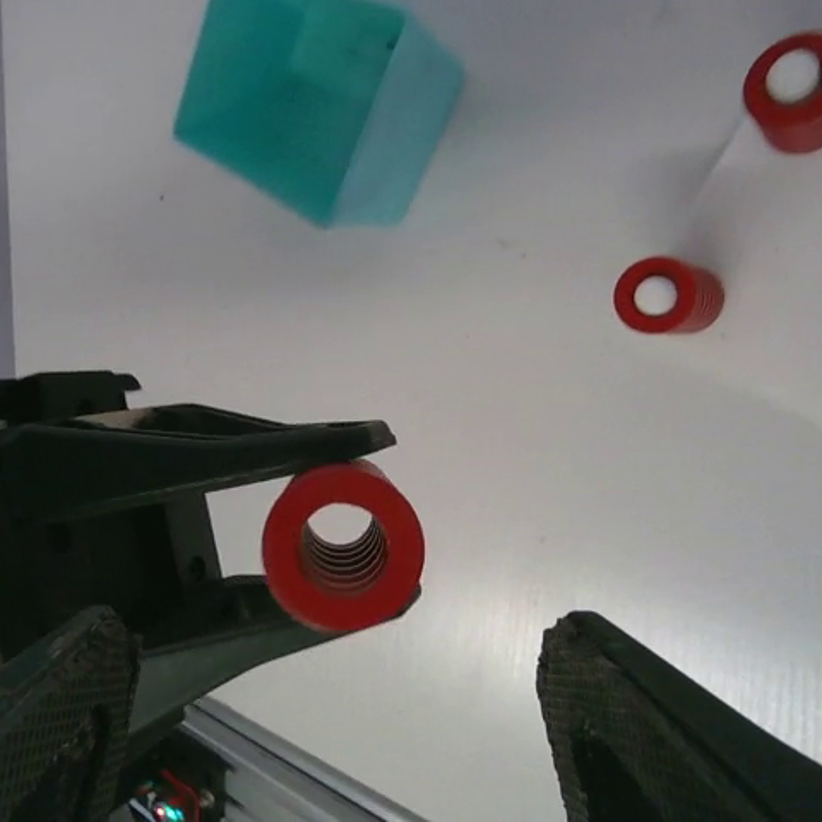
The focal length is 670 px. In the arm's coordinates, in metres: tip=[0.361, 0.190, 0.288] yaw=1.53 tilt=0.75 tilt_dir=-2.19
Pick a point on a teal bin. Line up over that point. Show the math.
Teal bin: pixel (317, 98)
Spot straight below the gripper: (695, 444)
Error right in the image ≈ -0.215 m
Error up in the image ≈ 0.206 m
Image right, in the arm's axes = (cos(yaw), sin(yaw)) = (cos(1.53), sin(1.53)) = (0.041, 0.999)
Image up, in the arm's axes = (-sin(yaw), cos(yaw)) = (-0.999, 0.041)
Move = error right · image right + error up · image up = -0.215 · (0.041, 0.999) + 0.206 · (-0.999, 0.041) = (-0.215, -0.206) m
Goal = tip + move = (0.361, 0.190) + (-0.215, -0.206) = (0.146, -0.016) m
Length of the move = √((-0.215)² + (-0.206)²) = 0.298 m
Already lined up (within 0.02 m)? 0.298 ≥ 0.02, so no
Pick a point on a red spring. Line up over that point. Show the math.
Red spring: pixel (351, 586)
Spot straight below the gripper: (695, 444)
Error right in the image ≈ -0.021 m
Error up in the image ≈ -0.005 m
Image right, in the arm's axes = (cos(yaw), sin(yaw)) = (cos(1.53), sin(1.53)) = (0.041, 0.999)
Image up, in the arm's axes = (-sin(yaw), cos(yaw)) = (-0.999, 0.041)
Move = error right · image right + error up · image up = -0.021 · (0.041, 0.999) + (-0.005) · (-0.999, 0.041) = (0.004, -0.021) m
Goal = tip + move = (0.361, 0.190) + (0.004, -0.021) = (0.365, 0.169) m
Length of the move = √(0.004² + (-0.021)²) = 0.021 m
Already lined up (within 0.02 m)? 0.021 ≥ 0.02, so no
